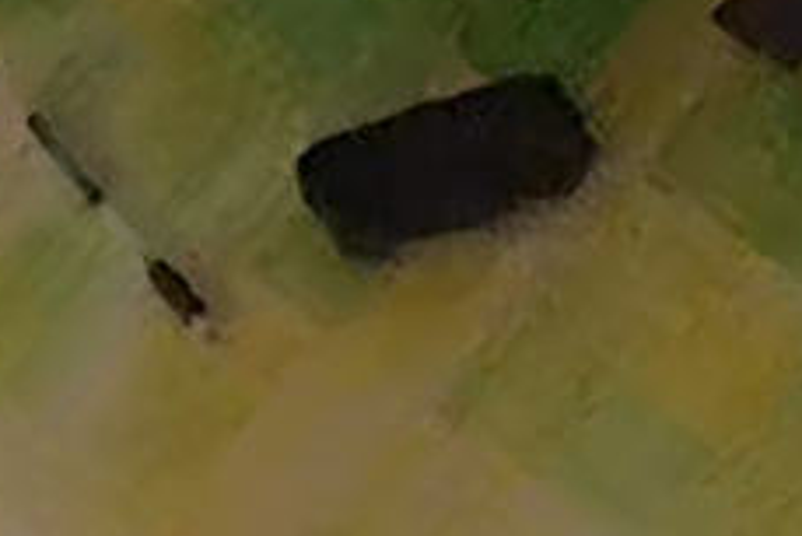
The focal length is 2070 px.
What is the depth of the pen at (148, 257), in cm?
81.7
